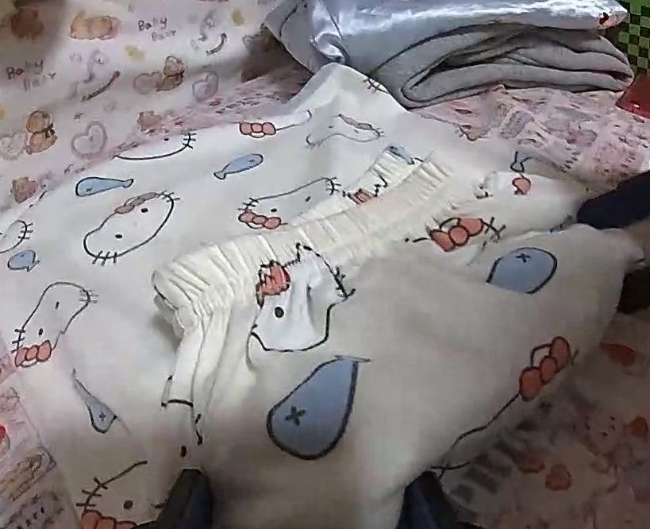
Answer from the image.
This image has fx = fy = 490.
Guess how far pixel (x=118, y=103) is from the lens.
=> 39.1 cm
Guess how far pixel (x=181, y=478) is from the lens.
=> 10.0 cm
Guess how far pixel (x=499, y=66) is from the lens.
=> 36.6 cm
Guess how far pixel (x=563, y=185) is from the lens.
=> 20.0 cm
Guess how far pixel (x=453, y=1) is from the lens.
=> 32.5 cm
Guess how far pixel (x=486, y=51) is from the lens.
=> 35.9 cm
